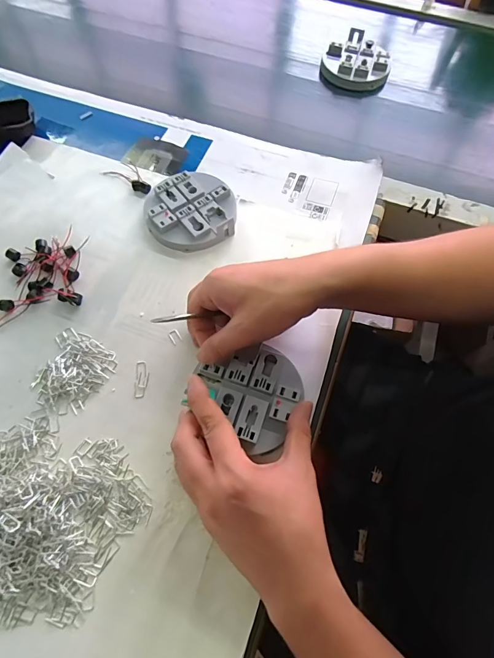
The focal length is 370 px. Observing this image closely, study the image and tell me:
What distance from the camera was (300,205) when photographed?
441mm

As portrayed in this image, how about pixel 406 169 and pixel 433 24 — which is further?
pixel 406 169

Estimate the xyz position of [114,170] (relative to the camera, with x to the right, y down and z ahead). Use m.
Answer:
(-0.164, -0.197, 0.456)

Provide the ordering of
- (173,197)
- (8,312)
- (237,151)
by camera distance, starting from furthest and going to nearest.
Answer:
(237,151) > (173,197) > (8,312)

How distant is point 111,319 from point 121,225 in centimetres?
11.8

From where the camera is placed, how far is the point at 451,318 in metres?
0.336

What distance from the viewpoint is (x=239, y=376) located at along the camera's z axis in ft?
1.083

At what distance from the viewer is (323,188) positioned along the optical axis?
44.8 centimetres

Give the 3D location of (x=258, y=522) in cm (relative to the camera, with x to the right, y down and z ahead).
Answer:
(0.7, 12.6, 24.1)

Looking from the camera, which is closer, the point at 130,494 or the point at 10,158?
the point at 130,494

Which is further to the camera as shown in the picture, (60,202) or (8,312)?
(60,202)

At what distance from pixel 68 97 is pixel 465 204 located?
21.43 inches

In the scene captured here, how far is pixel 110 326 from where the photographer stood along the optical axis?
370 mm

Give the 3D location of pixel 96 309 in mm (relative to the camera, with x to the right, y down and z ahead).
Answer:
(-154, -20, 377)

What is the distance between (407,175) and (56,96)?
1.409 metres

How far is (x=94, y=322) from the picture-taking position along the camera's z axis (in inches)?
14.60

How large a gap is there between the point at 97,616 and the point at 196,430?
15.4 centimetres

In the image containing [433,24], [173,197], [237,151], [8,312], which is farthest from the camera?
[433,24]

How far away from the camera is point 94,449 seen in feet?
1.054

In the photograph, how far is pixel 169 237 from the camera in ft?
1.309

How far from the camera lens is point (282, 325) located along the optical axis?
283 mm

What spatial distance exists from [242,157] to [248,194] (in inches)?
2.59

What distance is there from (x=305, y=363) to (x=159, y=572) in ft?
0.694
